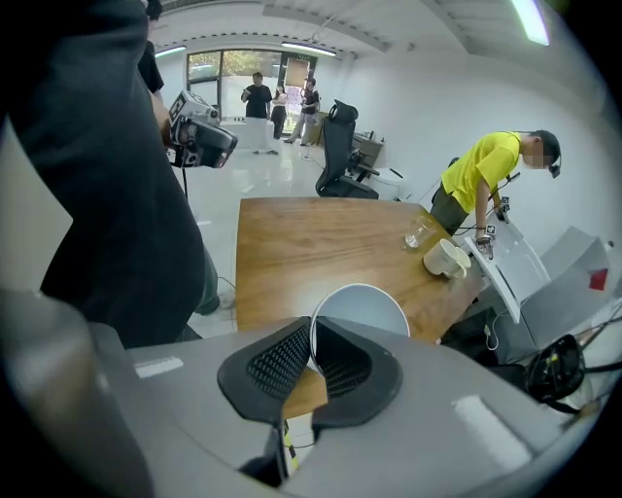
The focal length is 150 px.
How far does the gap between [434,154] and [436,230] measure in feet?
5.838

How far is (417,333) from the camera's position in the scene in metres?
0.283

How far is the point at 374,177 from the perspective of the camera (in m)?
1.923

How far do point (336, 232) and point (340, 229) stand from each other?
0.027m

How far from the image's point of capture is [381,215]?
576 mm

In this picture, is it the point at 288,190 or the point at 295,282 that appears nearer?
the point at 295,282

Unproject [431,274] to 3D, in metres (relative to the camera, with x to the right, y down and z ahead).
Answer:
(0.406, 0.103, 0.415)

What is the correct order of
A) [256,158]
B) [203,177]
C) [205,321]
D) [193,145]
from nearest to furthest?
[193,145], [205,321], [203,177], [256,158]

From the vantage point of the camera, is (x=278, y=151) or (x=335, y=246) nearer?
(x=335, y=246)

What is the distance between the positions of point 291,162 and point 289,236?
273.6 cm

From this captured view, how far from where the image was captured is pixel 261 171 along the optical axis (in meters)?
2.200

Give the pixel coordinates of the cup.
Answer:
(374,302)

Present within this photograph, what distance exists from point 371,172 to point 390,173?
92.6 cm

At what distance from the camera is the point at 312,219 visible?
18.56 inches

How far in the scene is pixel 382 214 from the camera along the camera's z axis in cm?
58.4

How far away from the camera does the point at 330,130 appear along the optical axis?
3.081ft

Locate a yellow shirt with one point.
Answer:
[484,170]

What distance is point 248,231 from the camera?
0.389m

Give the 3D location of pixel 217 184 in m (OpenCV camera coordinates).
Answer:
(-1.373, -0.863, 1.791)
